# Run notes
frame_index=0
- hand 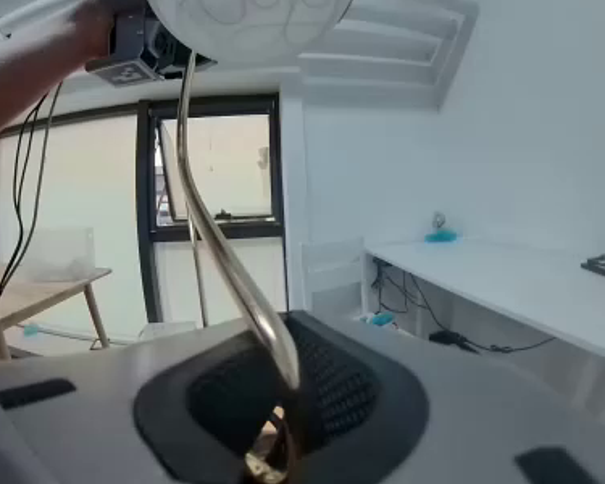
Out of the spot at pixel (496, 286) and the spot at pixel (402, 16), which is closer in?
The spot at pixel (496, 286) is closer.
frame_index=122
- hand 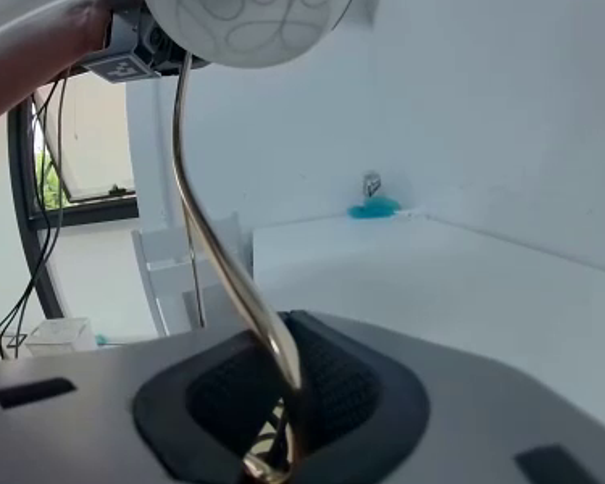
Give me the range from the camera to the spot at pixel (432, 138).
The depth is 0.679 m.
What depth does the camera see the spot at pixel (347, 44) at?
I'd say 0.779 m.
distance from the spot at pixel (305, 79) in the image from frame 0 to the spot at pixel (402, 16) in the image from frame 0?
It's about 0.645 m.
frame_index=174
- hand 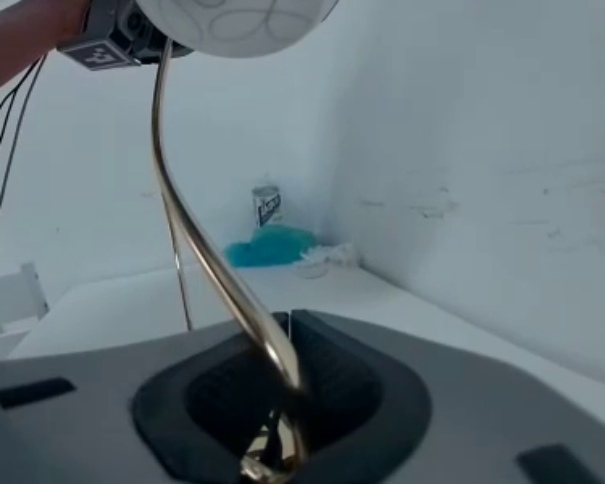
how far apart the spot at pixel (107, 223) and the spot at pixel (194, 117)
Close to 0.317 m.
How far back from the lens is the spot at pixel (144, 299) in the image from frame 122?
Roughly 1.173 m from the viewpoint.
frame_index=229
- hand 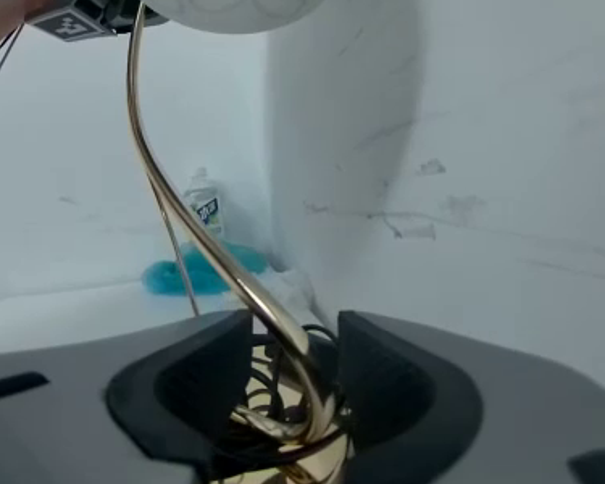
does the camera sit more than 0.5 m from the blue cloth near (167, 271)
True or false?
False
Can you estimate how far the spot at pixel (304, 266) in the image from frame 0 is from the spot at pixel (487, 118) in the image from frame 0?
Straight line: 1.177 m.
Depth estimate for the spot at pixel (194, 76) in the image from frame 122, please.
Its depth is about 0.713 m.
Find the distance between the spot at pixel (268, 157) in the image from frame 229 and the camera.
It's roughly 0.357 m from the lens.
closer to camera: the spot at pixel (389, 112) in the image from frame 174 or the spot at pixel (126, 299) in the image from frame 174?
It looks like the spot at pixel (389, 112) in the image from frame 174 is nearer.
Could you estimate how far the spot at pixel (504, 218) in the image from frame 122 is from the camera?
Roughly 0.501 m from the viewpoint.
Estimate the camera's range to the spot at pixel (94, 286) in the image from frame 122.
It's roughly 1.102 m from the lens.
